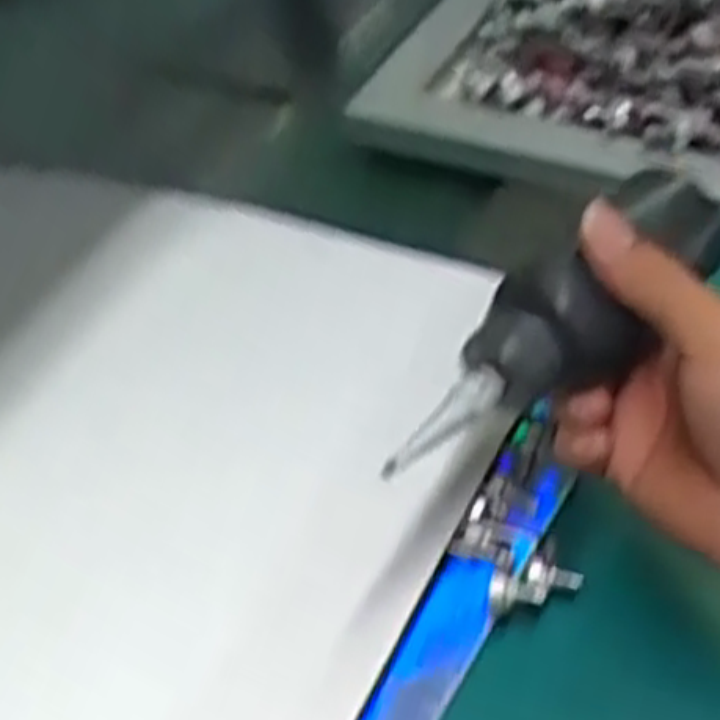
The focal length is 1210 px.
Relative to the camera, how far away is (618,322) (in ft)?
1.24

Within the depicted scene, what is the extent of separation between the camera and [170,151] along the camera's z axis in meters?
0.78

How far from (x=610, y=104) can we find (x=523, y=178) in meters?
0.06

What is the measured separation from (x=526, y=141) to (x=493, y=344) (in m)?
0.27

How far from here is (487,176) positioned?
0.62 meters

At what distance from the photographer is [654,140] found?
587mm

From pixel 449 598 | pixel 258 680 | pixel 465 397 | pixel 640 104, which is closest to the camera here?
pixel 465 397

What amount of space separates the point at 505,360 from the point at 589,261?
0.04 meters

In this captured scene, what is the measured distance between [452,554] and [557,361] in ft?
0.30

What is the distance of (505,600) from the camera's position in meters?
0.41

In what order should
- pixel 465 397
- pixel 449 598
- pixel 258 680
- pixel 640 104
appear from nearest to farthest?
pixel 465 397, pixel 449 598, pixel 258 680, pixel 640 104

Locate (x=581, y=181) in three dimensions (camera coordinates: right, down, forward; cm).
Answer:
(11.1, -8.9, 60.7)

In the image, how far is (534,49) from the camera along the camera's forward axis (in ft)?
2.11

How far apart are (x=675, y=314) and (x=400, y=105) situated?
0.29 metres

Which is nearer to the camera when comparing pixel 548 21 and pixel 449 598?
pixel 449 598

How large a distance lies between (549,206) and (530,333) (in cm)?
25.9

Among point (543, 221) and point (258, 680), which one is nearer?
point (258, 680)

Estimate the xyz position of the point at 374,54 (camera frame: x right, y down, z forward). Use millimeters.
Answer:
(13, -263, 1062)

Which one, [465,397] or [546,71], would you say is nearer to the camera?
[465,397]

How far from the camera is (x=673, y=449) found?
0.38m

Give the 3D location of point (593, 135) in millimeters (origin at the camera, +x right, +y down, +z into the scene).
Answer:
(117, -112, 606)

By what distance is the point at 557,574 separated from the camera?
0.42m

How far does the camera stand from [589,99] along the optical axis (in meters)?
0.62
